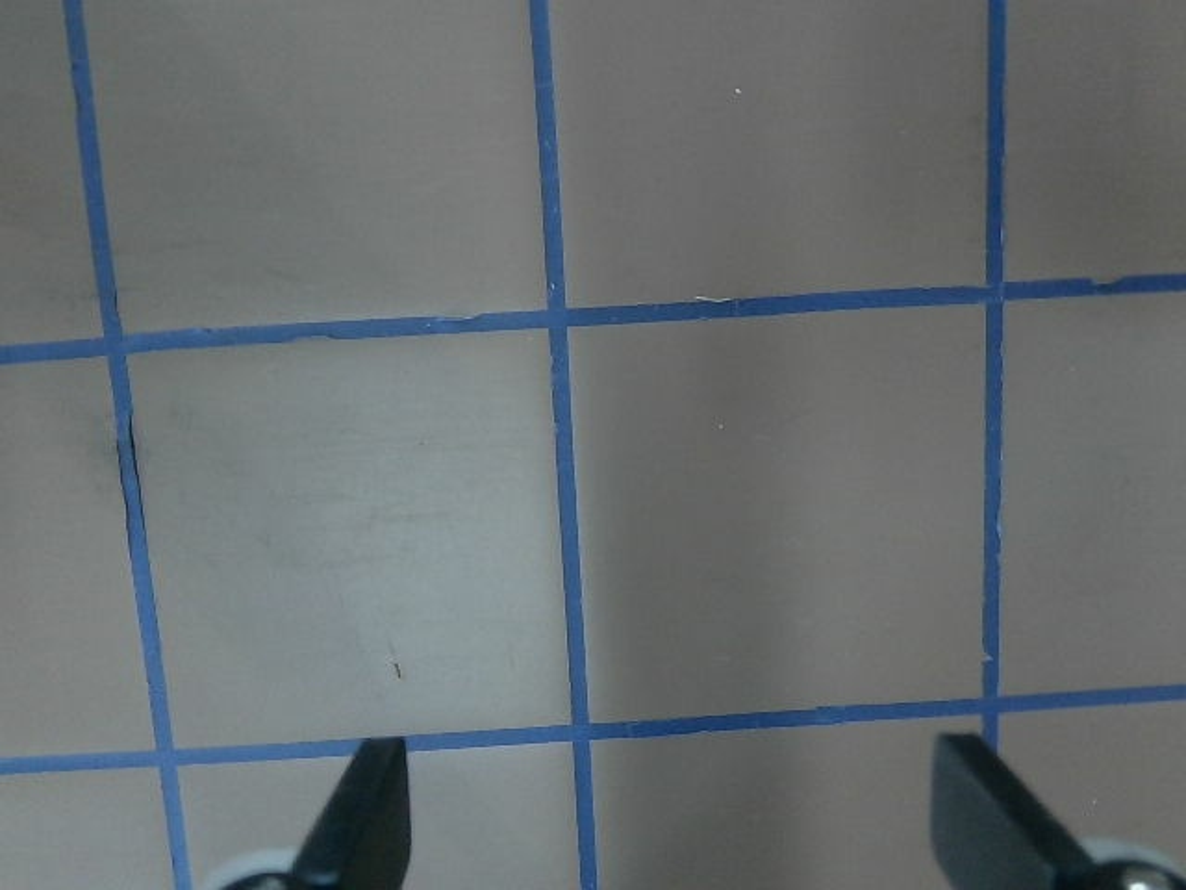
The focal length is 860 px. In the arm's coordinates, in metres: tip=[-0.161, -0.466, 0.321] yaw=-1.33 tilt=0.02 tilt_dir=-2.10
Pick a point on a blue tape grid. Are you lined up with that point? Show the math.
Blue tape grid: pixel (997, 292)
Spot straight below the gripper: (613, 483)
Offset right in the image ~ 0.212 m
Offset up in the image ~ 0.103 m
Image right, in the arm's axes = (cos(yaw), sin(yaw)) = (cos(-1.33), sin(-1.33)) = (0.238, -0.971)
Image up, in the arm's axes = (-sin(yaw), cos(yaw)) = (0.971, 0.238)
Move = offset right * image right + offset up * image up = 0.212 * (0.238, -0.971) + 0.103 * (0.971, 0.238) = (0.150, -0.181) m
Goal = tip + move = (-0.161, -0.466) + (0.150, -0.181) = (-0.011, -0.647) m
Distance to move = sqrt(0.150**2 + (-0.181)**2) = 0.235 m
Lined up (within 0.02 m)? 0.235 >= 0.02, so no
